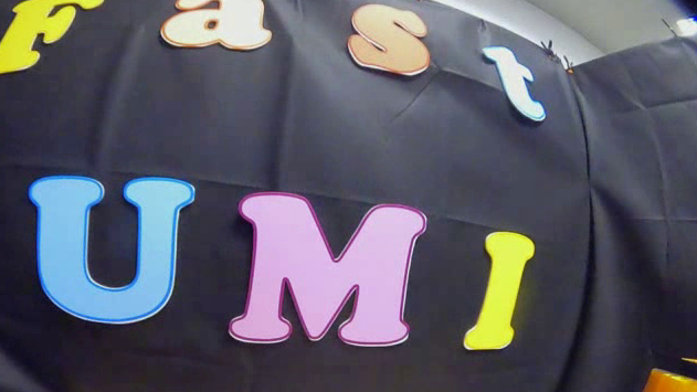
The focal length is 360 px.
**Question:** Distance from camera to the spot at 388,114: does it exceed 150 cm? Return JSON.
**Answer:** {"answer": false}

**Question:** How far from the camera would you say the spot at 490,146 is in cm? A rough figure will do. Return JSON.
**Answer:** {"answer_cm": 79}

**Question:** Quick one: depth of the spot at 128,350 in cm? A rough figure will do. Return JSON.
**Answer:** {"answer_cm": 52}

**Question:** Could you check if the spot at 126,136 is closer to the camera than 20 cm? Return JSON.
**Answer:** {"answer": false}

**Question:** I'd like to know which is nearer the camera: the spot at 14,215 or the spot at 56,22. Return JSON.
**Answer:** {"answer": "spot at 14,215"}

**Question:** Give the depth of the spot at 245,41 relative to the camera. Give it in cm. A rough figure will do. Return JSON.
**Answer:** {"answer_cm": 71}

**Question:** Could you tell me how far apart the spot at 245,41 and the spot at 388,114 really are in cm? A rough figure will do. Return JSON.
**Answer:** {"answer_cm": 36}

